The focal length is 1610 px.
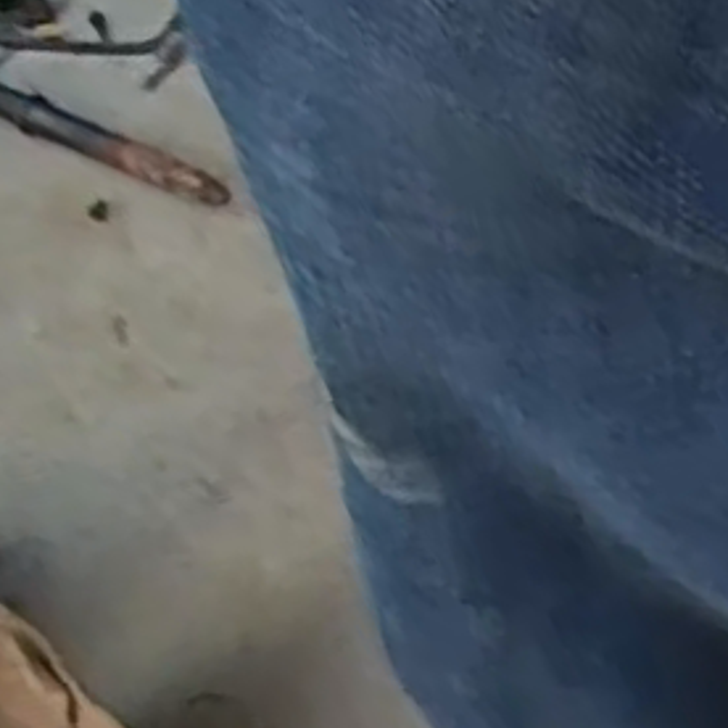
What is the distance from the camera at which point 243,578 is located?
0.642 metres

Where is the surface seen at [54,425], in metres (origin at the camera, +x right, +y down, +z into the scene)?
(-0.133, 0.027, 0.699)

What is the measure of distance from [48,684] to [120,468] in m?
0.193

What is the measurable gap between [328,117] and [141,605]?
491 millimetres

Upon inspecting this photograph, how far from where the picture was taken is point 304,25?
6.46 inches

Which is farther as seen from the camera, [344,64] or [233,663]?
[233,663]

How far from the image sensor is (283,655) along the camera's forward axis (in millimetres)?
611

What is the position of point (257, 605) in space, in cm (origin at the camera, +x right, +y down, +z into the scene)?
(-4.2, 9.5, 63.0)

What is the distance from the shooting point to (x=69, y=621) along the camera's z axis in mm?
632

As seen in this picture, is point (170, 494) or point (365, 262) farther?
point (170, 494)

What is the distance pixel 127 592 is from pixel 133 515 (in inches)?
1.47

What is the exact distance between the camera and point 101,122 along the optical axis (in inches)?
31.98

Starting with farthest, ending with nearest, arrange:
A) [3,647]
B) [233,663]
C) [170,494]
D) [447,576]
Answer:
1. [170,494]
2. [233,663]
3. [3,647]
4. [447,576]

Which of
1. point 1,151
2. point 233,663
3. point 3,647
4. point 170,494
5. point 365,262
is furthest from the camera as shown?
point 1,151

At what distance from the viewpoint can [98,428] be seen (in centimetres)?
69.5

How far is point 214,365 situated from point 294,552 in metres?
0.106

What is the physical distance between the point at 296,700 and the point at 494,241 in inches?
17.49

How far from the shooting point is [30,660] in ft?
1.638

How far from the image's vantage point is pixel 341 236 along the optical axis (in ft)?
0.614

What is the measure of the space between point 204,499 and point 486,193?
0.508 meters

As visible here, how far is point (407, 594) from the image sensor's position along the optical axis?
264 millimetres

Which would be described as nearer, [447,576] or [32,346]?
[447,576]

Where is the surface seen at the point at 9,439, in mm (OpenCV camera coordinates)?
(-151, 32, 693)
